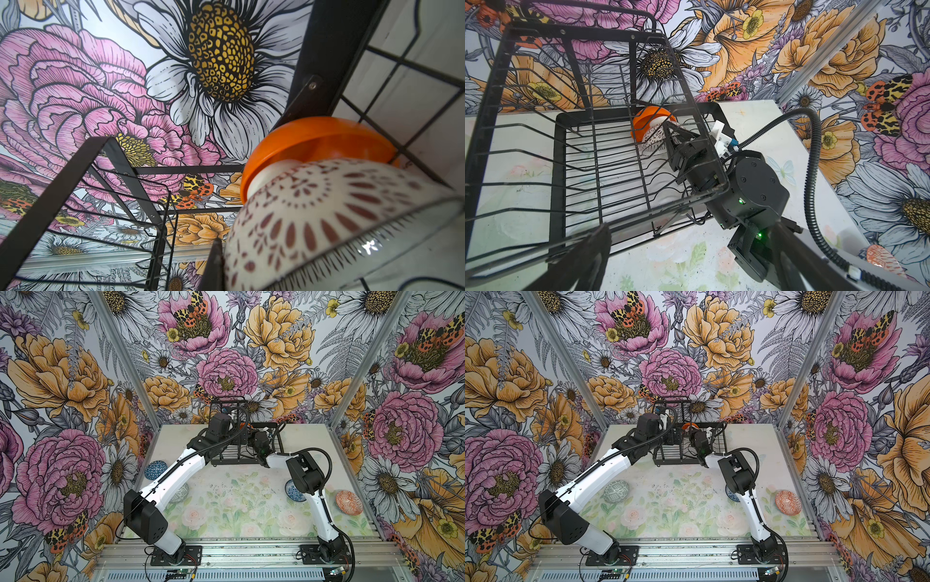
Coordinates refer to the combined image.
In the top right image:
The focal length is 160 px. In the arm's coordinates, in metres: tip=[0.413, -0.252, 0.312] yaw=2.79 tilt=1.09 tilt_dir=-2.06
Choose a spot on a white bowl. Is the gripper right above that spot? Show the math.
White bowl: pixel (652, 145)
Going straight down, the gripper lands at: (650, 254)
Offset right in the image: about -0.029 m
Offset up in the image: about 0.201 m
Image right, in the arm's axes = (cos(yaw), sin(yaw)) = (cos(2.79), sin(2.79)) = (-0.939, 0.344)
Image up, in the arm's axes = (-sin(yaw), cos(yaw)) = (-0.344, -0.939)
Move = offset right * image right + offset up * image up = -0.029 * (-0.939, 0.344) + 0.201 * (-0.344, -0.939) = (-0.042, -0.199) m
Target = tip + move = (0.413, -0.252) + (-0.042, -0.199) = (0.371, -0.451) m
Distance to move = sqrt((-0.042)^2 + (-0.199)^2) = 0.203 m
Lined up (within 0.02 m)? 0.203 >= 0.02, so no
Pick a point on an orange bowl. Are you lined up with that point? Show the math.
Orange bowl: pixel (649, 118)
Going straight down, the gripper lands at: (650, 254)
Offset right in the image: about -0.043 m
Offset up in the image: about 0.233 m
Image right, in the arm's axes = (cos(yaw), sin(yaw)) = (cos(2.79), sin(2.79)) = (-0.939, 0.344)
Image up, in the arm's axes = (-sin(yaw), cos(yaw)) = (-0.344, -0.939)
Move = offset right * image right + offset up * image up = -0.043 * (-0.939, 0.344) + 0.233 * (-0.344, -0.939) = (-0.040, -0.234) m
Target = tip + move = (0.413, -0.252) + (-0.040, -0.234) = (0.373, -0.486) m
Distance to move = sqrt((-0.040)^2 + (-0.234)^2) = 0.237 m
Lined up (within 0.02 m)? 0.237 >= 0.02, so no
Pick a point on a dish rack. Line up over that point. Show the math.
Dish rack: pixel (556, 177)
Going straight down, the gripper lands at: (650, 254)
Offset right in the image: about -0.191 m
Offset up in the image: about 0.110 m
Image right, in the arm's axes = (cos(yaw), sin(yaw)) = (cos(2.79), sin(2.79)) = (-0.939, 0.344)
Image up, in the arm's axes = (-sin(yaw), cos(yaw)) = (-0.344, -0.939)
Move = offset right * image right + offset up * image up = -0.191 * (-0.939, 0.344) + 0.110 * (-0.344, -0.939) = (0.142, -0.169) m
Target = tip + move = (0.413, -0.252) + (0.142, -0.169) = (0.555, -0.421) m
Distance to move = sqrt(0.142^2 + (-0.169)^2) = 0.221 m
Lined up before moving (within 0.02 m)? 0.221 >= 0.02, so no
